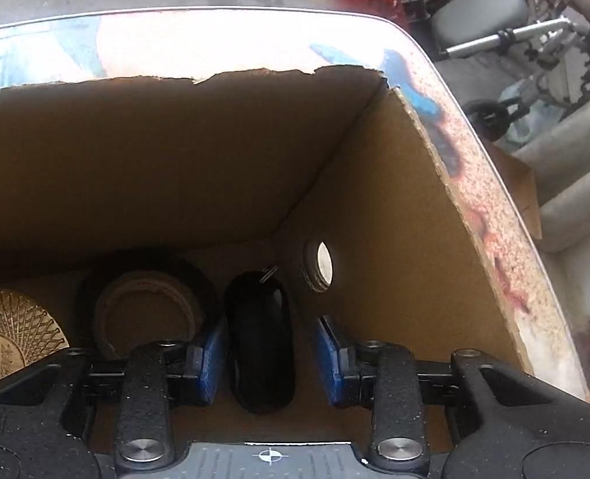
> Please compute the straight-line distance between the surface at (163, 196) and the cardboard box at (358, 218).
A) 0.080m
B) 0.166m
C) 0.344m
A) 0.080m
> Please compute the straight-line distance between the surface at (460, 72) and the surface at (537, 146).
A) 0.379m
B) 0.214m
A) 0.379m
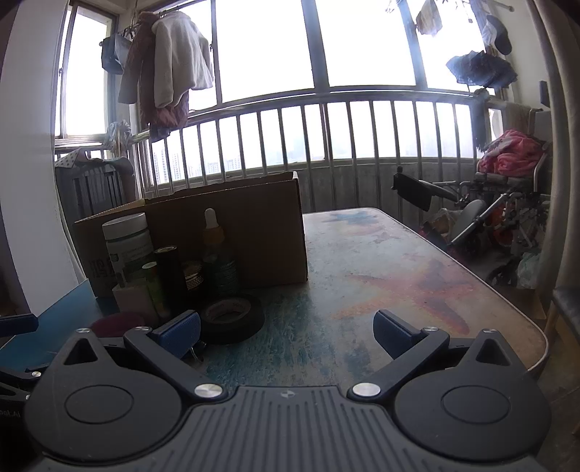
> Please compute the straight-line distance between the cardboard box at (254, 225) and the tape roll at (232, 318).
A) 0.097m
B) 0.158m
A) 0.097m
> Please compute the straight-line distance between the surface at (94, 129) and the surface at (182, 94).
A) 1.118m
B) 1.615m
A) 1.118m
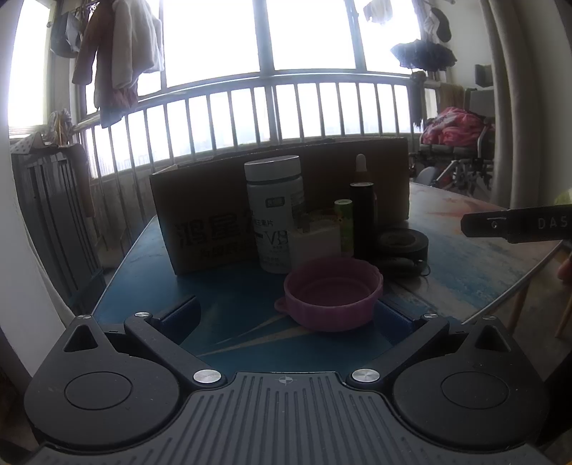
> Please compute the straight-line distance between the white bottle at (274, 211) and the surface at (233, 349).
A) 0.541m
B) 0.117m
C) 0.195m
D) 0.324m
B) 0.117m
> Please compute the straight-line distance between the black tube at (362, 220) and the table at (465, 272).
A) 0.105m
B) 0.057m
A) 0.105m
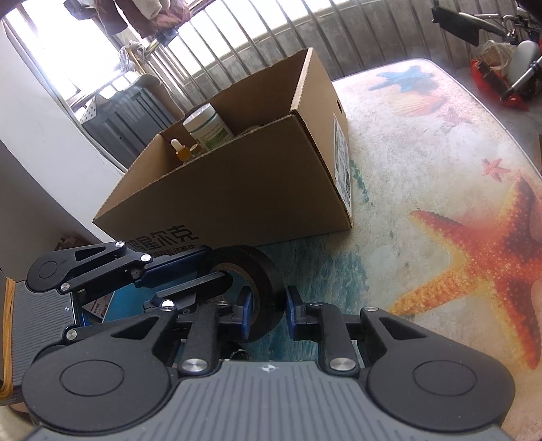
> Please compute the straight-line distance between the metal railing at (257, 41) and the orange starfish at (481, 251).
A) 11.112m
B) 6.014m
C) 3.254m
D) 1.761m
D) 1.761m
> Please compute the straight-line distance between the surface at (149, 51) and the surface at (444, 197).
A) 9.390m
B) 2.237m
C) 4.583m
B) 2.237m
